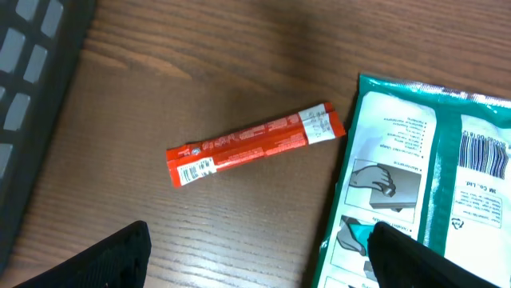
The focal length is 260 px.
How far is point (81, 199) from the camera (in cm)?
22.8
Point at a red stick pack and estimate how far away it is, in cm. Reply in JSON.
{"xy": [197, 159], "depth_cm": 22.9}
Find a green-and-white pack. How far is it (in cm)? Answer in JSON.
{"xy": [425, 179], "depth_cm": 19.9}
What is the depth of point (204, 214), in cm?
23.0
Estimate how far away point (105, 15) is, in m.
0.24
